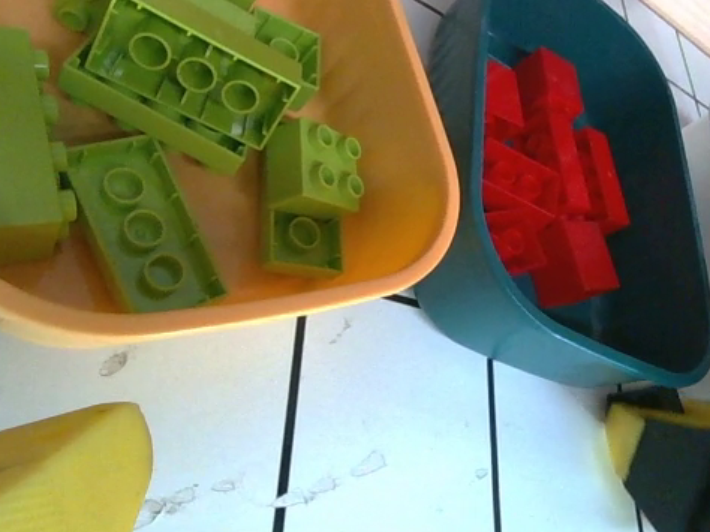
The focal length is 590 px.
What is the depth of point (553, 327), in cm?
21.7
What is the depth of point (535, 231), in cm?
31.6
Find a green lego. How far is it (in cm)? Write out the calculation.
Position in the image: (24, 212)
Edge pixels: (0, 28), (29, 260)
Apparent span = √((29 − 0)² + (260 − 28)²) = 234 px
Actual span ≈ 6.8 cm
Depth = focal length × actual span / apparent span = 590 × 6.8 / 234 = 17.1 cm
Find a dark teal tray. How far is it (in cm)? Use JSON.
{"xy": [647, 331], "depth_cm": 32.0}
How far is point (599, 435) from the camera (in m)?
0.311
